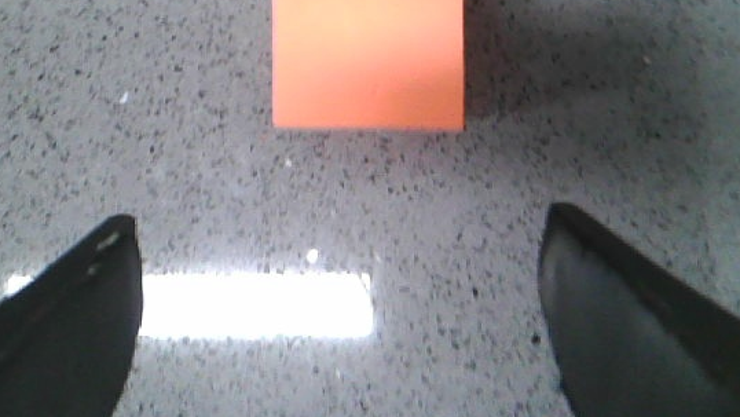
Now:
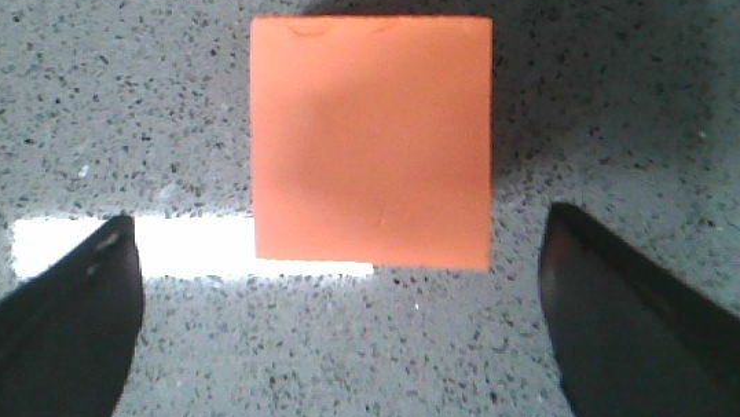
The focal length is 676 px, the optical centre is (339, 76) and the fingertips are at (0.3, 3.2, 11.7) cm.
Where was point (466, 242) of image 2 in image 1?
[445, 108]
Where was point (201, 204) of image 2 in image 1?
[224, 125]
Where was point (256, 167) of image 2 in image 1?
[276, 51]
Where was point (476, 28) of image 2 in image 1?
out of view
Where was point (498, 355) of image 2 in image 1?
[478, 254]
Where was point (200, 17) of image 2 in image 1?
out of view
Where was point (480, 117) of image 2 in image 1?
[455, 4]
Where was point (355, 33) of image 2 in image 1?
out of view
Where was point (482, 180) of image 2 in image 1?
[456, 56]
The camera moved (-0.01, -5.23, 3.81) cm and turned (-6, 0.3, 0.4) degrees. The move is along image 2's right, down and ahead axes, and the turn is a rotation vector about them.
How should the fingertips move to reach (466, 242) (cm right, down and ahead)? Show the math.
In image 1: (445, 108)
Lens distortion: small
Without the rotation = (445, 108) rotated by (6, -0.3, -0.4) degrees = (441, 36)
Disparity in y = 36 - 242 = -206 px
Pixels from centre = 36 - 76 = -40 px
Depth = (focal length * move down - pixels from centre * move ahead) / disparity = (676 * (-5.23) - (-40) * 3.81) / (-206) = (-3535.48 - (-152.4)) / (-206) = -3383.08 / (-206) = 16.4 cm
Right of the camera = (x - centre x) * depth / focal length = (466 - 339) * 16.4 / 676 = 3.1 cm
Down from the camera = (y - centre y) * depth / focal length = (242 - 76) * 16.4 / 676 = 4.0 cm
Offset = (right, down, depth) - fingertips = (3.1, 4.0, 16.4) - (0.3, 3.2, 11.7) = (2.8, 0.8, 4.7) cm
Would the fingertips close on that exact spot? no
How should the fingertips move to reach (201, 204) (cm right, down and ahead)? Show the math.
In image 1: (224, 125)
Lens distortion: small
Without the rotation = (224, 125) rotated by (6, -0.3, -0.4) degrees = (221, 55)
Disparity in y = 55 - 204 = -149 px
Pixels from centre = 55 - 76 = -21 px
Depth = (focal length * move down - pixels from centre * move ahead) / disparity = (676 * (-5.23) - (-21) * 3.81) / (-149) = (-3535.48 - (-80.01)) / (-149) = -3455.47 / (-149) = 23.2 cm
Right of the camera = (x - centre x) * depth / focal length = (201 - 339) * 23.2 / 676 = -4.7 cm
Down from the camera = (y - centre y) * depth / focal length = (204 - 76) * 23.2 / 676 = 4.4 cm
Offset = (right, down, depth) - fingertips = (-4.7, 4.4, 23.2) - (0.3, 3.2, 11.7) = (-5.0, 1.2, 11.5) cm
Would the fingertips close on that exact spot? no
